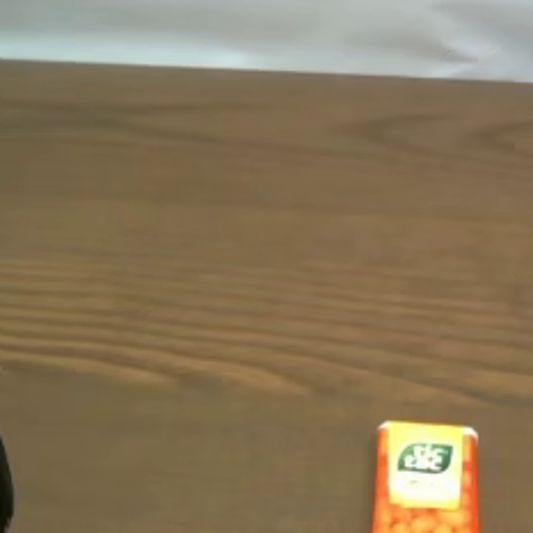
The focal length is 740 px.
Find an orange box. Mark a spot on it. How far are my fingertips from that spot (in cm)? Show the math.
Where the fingertips would meet: at (354, 477), depth ~ 9.6 cm
Orange box: at (426, 495), depth ~ 26.8 cm
Forward = object depth - fingertip depth = 26.8 - 9.6 = 17.2 cm
Right of the fingertips ~ 2.7 cm
Down from the fingertips ~ 7.0 cm
Distance = sqrt(forward**2 + right**2 + down**2) = sqrt(17.2**2 + 2.7**2 + 7.0**2) = 18.8 cm
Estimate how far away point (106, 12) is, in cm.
57.8
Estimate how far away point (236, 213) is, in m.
0.44
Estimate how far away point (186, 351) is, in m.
0.34
